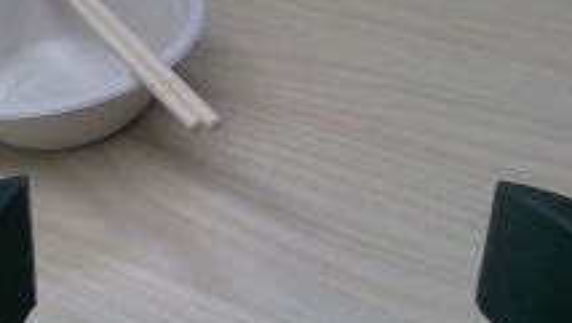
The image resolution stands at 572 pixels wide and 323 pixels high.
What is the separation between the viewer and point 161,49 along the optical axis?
0.865 feet

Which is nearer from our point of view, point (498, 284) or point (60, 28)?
point (498, 284)

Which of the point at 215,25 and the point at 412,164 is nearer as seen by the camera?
the point at 412,164

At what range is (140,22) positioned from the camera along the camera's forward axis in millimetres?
275

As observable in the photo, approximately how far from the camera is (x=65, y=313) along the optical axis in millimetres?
182

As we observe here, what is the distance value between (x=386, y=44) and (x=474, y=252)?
0.131 m

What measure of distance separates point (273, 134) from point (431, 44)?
0.109 meters

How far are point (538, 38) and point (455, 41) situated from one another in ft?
0.140

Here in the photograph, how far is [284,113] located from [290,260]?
0.080m

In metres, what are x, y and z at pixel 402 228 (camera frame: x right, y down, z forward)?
(0.042, 0.025, 0.223)

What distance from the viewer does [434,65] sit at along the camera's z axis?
0.298 meters

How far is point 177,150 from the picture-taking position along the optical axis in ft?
0.793

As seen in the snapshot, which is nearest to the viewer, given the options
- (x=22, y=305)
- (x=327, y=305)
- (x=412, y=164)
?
(x=22, y=305)

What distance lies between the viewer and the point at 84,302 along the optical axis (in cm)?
18.6

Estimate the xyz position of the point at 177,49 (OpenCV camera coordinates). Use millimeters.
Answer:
(-41, -42, 214)

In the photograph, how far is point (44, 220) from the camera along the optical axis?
0.685 ft

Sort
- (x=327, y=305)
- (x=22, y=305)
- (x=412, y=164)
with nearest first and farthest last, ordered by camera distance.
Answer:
(x=22, y=305) → (x=327, y=305) → (x=412, y=164)

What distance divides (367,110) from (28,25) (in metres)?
0.169

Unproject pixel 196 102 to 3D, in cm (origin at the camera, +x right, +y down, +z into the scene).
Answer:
(-2.9, -1.9, 18.2)

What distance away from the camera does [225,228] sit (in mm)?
215

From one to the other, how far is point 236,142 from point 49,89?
0.096 m

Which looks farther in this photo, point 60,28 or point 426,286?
point 60,28

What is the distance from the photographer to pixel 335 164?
0.797ft
